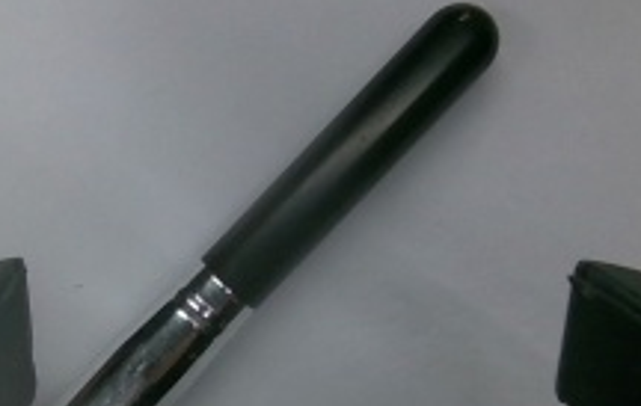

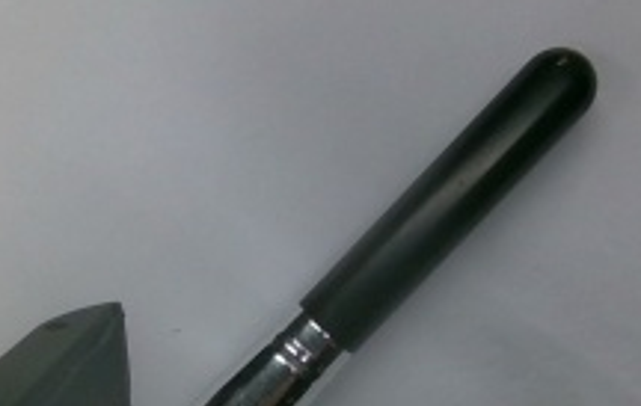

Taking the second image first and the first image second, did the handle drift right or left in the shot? left
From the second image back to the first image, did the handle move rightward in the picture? no
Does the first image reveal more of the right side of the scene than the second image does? yes
